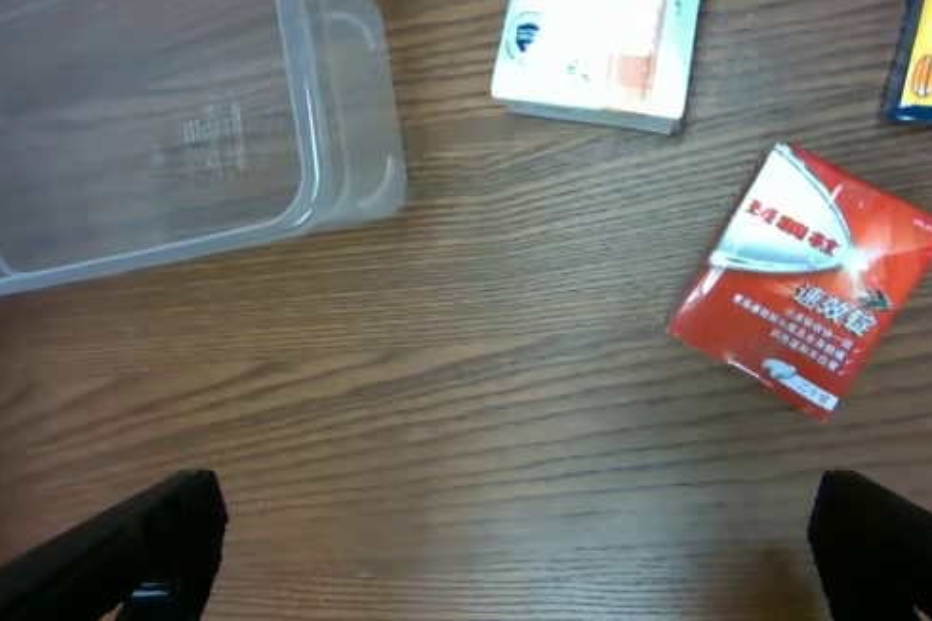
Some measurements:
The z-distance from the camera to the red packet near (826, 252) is 23.4 cm.
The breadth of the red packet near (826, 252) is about 7.0 cm.
